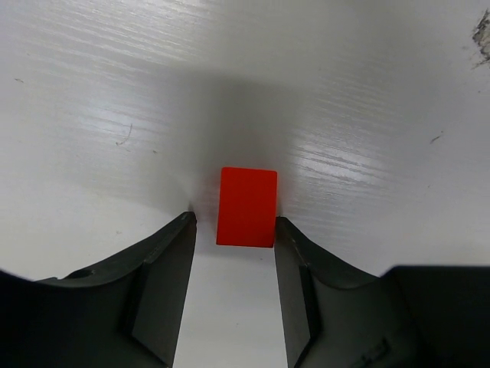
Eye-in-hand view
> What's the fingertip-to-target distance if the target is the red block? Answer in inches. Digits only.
0.9
